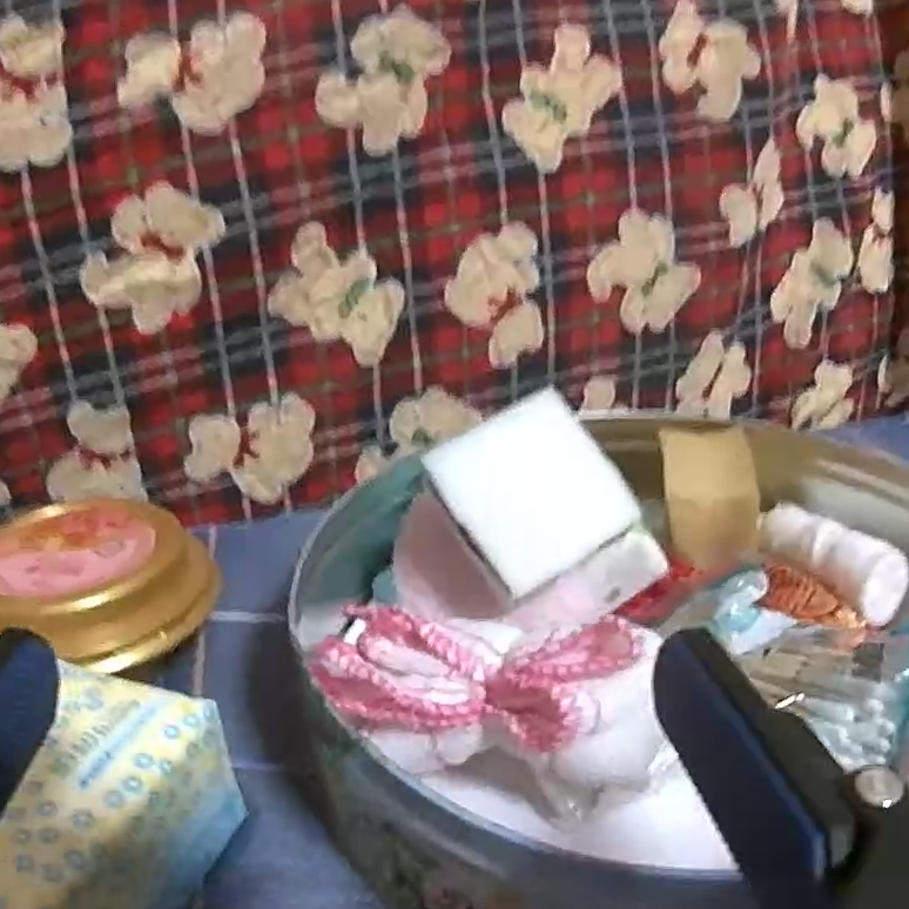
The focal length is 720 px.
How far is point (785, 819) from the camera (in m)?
0.06
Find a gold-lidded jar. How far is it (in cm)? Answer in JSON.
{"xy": [109, 579], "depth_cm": 25.7}
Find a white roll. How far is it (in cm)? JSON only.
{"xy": [866, 569], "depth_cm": 22.5}
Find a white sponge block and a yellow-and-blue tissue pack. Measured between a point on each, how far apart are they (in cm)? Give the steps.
White sponge block: at (526, 483), depth ~ 23.4 cm
Yellow-and-blue tissue pack: at (122, 812), depth ~ 14.6 cm
Offset in the image plane ~ 13.3 cm
Depth offset = 23.4 - 14.6 = 8.8 cm
Total distance = sqrt(offset in the image plane**2 + depth offset**2) = sqrt(13.3**2 + 8.8**2) = 15.9 cm
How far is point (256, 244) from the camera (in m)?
0.36
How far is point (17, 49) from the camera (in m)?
0.29
